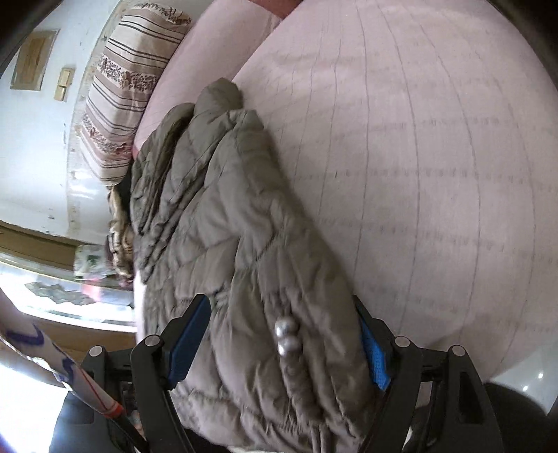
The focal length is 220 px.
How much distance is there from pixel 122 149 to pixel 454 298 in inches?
38.52

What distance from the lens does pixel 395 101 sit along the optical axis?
12.9 centimetres

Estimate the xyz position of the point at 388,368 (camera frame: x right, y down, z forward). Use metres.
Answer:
(0.042, 0.048, 0.061)

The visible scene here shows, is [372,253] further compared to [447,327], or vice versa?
[372,253]

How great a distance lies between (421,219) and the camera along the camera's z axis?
0.364ft

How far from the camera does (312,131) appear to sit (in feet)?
0.659

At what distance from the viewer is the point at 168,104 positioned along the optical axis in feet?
1.660

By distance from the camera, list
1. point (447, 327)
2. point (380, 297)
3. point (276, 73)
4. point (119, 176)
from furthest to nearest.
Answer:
1. point (119, 176)
2. point (276, 73)
3. point (380, 297)
4. point (447, 327)

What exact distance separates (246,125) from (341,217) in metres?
0.154

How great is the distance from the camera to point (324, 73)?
0.201 m

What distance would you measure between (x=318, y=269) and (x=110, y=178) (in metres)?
0.987

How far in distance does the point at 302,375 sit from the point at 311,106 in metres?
0.252

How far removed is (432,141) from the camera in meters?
0.106

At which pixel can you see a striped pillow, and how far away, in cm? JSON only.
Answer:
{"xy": [122, 91], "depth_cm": 43.1}

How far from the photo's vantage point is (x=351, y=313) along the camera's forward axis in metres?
0.102

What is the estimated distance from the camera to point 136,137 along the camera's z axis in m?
0.613

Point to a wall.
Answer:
(35, 157)

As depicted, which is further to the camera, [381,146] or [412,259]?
[381,146]

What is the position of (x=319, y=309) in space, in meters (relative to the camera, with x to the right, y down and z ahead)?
(0.023, 0.037, 0.108)
